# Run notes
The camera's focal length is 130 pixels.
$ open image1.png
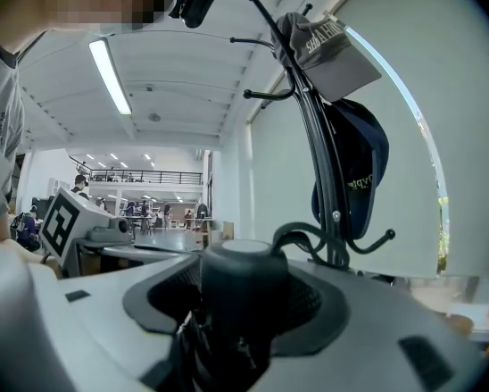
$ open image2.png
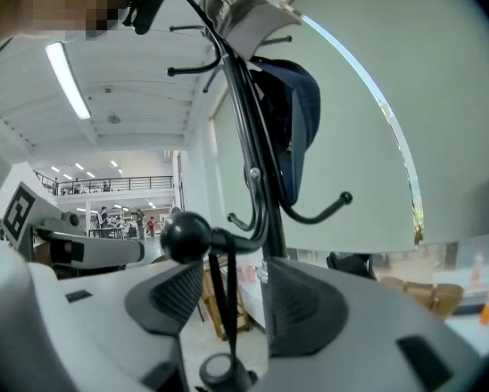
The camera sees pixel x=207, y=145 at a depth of 1.83 m.
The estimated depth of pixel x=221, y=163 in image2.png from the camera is 1.74 m.
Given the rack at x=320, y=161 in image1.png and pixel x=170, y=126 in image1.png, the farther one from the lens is pixel x=170, y=126 in image1.png.
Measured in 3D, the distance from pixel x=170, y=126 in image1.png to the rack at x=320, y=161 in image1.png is 3.03 m.
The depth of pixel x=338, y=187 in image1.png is 0.19 m.
